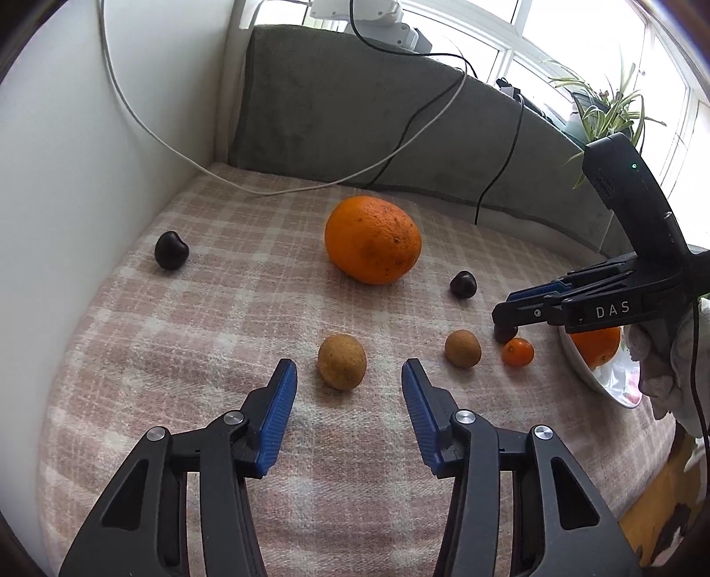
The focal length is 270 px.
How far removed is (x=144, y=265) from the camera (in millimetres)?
165

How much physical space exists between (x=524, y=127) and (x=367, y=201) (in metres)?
0.286

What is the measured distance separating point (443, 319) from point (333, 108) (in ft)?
0.870

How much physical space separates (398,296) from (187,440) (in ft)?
0.581

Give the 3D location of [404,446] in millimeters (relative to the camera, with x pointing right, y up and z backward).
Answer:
(29, -81, -128)

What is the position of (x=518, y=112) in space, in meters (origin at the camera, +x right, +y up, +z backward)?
(0.224, 0.241, -0.248)

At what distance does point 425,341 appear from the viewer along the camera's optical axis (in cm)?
18.6

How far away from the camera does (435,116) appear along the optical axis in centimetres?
26.9

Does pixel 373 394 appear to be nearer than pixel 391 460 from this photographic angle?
No

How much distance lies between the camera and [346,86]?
248 mm

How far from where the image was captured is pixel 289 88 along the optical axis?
24.8cm

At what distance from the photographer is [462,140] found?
289mm

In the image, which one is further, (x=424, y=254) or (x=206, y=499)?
(x=424, y=254)

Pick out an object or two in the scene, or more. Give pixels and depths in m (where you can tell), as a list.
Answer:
- brown longan (342, 362): 0.134 m
- pink checked cloth (187, 337): 0.138 m
- white wall (67, 187)
- potted plant (608, 107)
- grey padded ledge (355, 129): 0.287 m

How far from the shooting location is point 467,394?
0.159 m

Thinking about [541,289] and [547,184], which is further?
[547,184]

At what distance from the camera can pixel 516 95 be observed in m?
0.237

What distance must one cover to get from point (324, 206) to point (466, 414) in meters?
0.249
